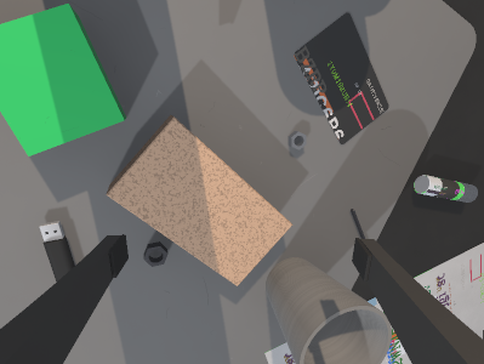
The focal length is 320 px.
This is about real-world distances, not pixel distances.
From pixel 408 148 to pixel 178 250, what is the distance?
227mm

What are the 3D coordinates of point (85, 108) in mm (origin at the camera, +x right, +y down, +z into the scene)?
(-90, -42, 185)

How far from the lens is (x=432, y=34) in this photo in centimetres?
27.4

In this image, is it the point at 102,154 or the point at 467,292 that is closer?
the point at 102,154

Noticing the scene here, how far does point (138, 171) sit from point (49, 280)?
11.4cm

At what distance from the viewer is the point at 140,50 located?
0.213 m

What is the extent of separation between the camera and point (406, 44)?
26.9 centimetres

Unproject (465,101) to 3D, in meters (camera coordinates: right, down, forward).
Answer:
(0.209, -0.075, 0.303)

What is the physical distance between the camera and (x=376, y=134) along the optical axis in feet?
0.926

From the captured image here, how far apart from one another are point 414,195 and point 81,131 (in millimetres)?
296

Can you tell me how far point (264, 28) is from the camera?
0.764 feet

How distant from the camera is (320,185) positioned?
0.279 m

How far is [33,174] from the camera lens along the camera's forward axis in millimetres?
211

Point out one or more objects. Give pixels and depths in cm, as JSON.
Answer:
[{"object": "nut", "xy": [156, 260], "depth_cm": 24.6}, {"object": "cup", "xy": [339, 340], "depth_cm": 25.2}, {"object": "block", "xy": [44, 78], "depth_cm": 17.6}, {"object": "card", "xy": [342, 78], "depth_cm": 25.9}, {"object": "USB stick", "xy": [57, 249], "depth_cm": 21.7}, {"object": "box", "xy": [198, 201], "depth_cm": 22.0}]

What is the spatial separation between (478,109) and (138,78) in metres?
0.311

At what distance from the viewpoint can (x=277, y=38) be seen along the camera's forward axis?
0.778 ft
